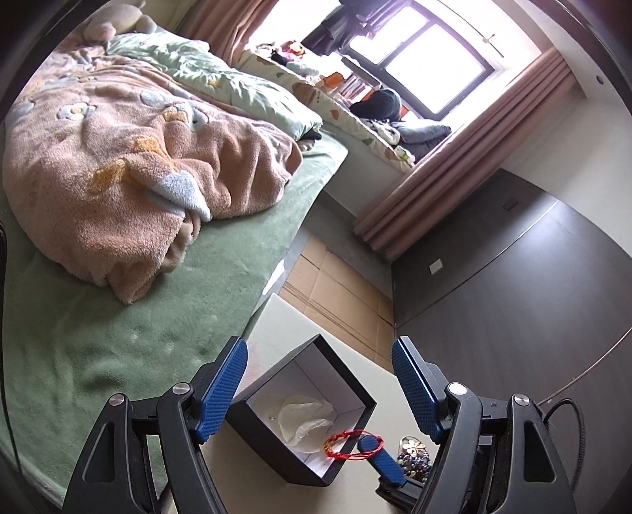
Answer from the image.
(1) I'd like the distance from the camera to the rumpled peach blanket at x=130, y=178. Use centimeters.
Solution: 16.2
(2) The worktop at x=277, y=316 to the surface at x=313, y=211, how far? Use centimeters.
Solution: 137.0
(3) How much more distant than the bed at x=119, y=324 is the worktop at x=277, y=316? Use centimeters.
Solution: 13.6
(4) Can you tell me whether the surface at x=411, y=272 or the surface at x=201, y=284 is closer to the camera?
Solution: surface at x=201, y=284
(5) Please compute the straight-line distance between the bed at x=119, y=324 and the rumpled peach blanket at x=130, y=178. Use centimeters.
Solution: 13.4
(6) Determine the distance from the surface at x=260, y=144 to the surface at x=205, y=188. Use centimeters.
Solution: 15.8
